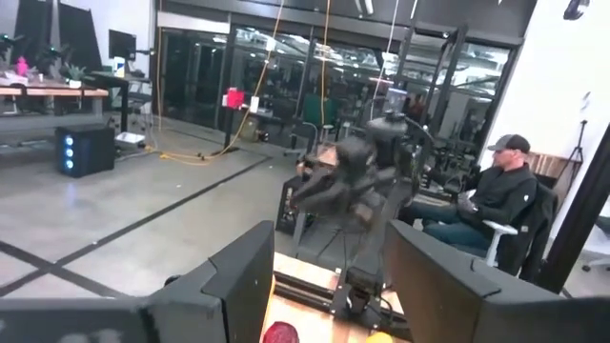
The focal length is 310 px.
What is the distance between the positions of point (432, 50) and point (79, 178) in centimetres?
464.7

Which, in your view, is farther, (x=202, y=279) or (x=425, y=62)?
(x=425, y=62)

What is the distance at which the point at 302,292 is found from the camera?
84.4cm

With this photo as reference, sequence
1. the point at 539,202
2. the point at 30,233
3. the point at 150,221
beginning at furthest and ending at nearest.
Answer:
the point at 150,221 → the point at 30,233 → the point at 539,202

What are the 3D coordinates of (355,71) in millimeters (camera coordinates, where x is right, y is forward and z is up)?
(724, 4551, 1515)

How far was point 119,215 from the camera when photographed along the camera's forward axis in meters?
2.691

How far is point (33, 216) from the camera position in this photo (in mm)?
2432

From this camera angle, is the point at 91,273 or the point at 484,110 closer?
the point at 91,273

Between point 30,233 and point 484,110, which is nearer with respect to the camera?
point 30,233

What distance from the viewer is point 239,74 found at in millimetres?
4953

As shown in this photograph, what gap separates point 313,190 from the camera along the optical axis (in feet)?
1.635

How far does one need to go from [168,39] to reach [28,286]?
14.731 ft

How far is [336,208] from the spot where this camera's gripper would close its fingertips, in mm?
380

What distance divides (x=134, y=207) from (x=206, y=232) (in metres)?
0.774

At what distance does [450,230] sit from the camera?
2.135 meters

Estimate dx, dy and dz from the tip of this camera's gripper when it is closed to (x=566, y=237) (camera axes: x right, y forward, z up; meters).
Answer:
(0.506, 0.497, -0.107)

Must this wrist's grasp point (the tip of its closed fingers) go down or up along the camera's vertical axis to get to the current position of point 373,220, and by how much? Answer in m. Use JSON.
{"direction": "down", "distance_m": 0.052}

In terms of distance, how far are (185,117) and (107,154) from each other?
6.665 feet

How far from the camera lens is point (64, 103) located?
3267 millimetres

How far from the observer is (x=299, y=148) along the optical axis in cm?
502.9

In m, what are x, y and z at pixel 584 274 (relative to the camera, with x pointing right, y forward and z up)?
(2.905, 3.194, -1.050)

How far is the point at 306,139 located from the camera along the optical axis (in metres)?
4.653

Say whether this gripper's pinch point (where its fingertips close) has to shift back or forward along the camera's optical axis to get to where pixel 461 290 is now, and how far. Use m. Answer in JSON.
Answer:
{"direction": "back", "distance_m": 0.045}

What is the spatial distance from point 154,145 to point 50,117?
4.740 feet

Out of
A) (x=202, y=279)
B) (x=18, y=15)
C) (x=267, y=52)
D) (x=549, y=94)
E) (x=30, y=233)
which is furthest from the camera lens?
(x=267, y=52)

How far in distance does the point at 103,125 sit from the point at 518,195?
157.00 inches

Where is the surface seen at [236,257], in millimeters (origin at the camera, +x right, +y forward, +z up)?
(-17, 75, -20)
